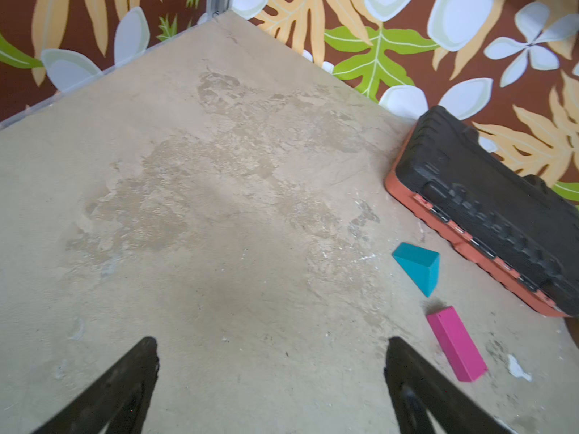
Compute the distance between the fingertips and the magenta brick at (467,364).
25.4 cm
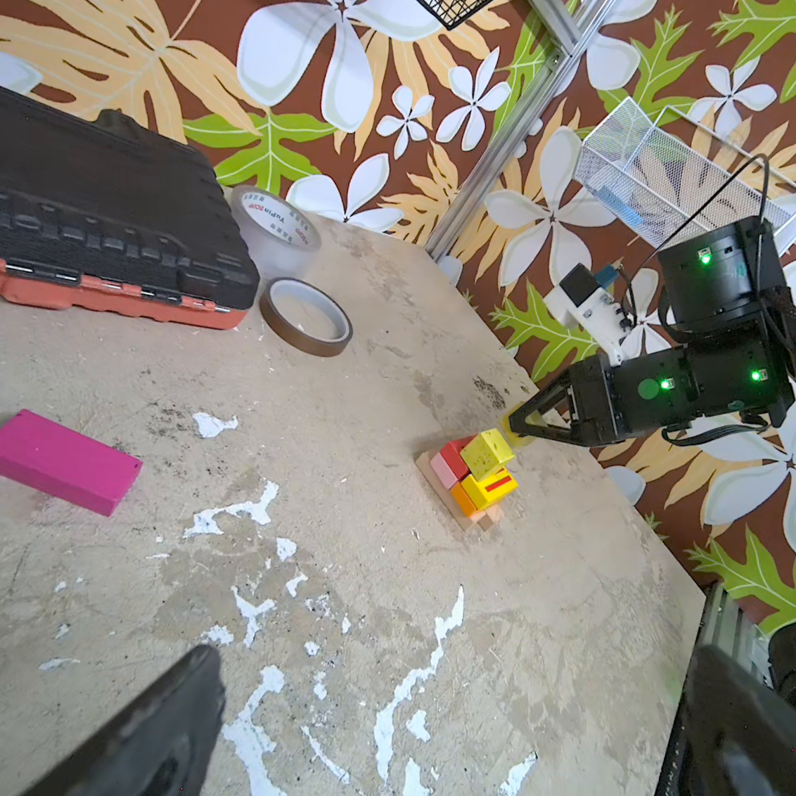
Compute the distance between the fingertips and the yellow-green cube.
30.3 cm
